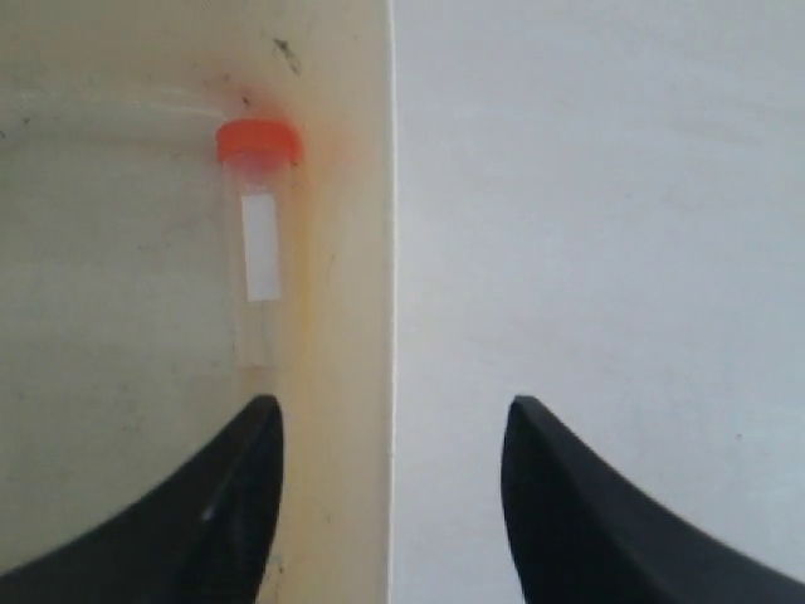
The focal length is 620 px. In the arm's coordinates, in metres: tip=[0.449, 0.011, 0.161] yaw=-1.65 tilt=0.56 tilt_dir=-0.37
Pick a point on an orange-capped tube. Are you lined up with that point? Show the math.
Orange-capped tube: pixel (257, 238)
Spot straight below the gripper: (325, 408)
Error right in the image ≈ -0.034 m
Error up in the image ≈ 0.078 m
Image right, in the arm's axes = (cos(yaw), sin(yaw)) = (cos(-1.65), sin(-1.65)) = (-0.079, -0.997)
Image up, in the arm's axes = (-sin(yaw), cos(yaw)) = (0.997, -0.079)
Move = error right * image right + error up * image up = -0.034 * (-0.079, -0.997) + 0.078 * (0.997, -0.079) = (0.080, 0.028) m
Goal = tip + move = (0.449, 0.011) + (0.080, 0.028) = (0.529, 0.039) m
Length of the move = sqrt(0.080^2 + 0.028^2) = 0.085 m
Lined up (within 0.02 m)? 0.085 >= 0.02, so no
